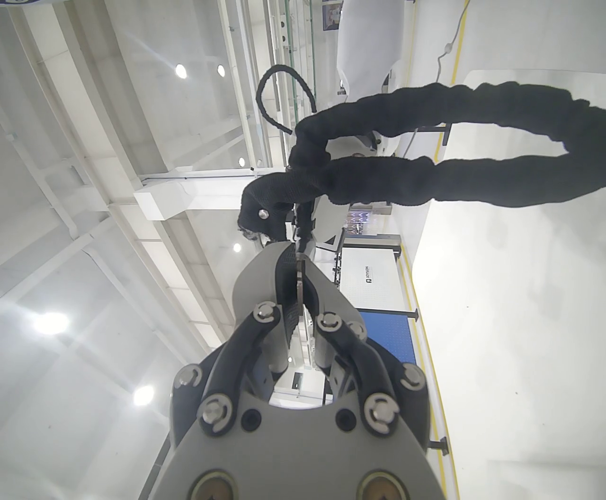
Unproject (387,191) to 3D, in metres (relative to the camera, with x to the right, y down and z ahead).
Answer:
(0.039, -0.031, 0.100)

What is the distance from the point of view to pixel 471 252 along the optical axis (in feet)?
1.383

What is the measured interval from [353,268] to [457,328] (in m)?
3.250

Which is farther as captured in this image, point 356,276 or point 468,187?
point 356,276

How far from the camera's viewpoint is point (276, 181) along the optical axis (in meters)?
0.115

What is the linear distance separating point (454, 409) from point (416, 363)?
8.338ft

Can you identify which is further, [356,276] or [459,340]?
[356,276]

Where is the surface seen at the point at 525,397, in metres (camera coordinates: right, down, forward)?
(0.282, 0.170, 0.254)

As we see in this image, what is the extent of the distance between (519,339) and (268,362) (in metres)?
0.363

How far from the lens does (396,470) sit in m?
0.049

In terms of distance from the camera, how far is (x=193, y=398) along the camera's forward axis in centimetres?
6.8

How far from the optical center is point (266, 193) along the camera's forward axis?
12.0 cm

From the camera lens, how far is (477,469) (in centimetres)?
32.2

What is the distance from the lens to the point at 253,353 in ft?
0.265

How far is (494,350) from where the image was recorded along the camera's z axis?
1.094 feet

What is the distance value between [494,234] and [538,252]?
0.101 meters

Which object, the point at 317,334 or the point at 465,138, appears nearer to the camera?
the point at 317,334
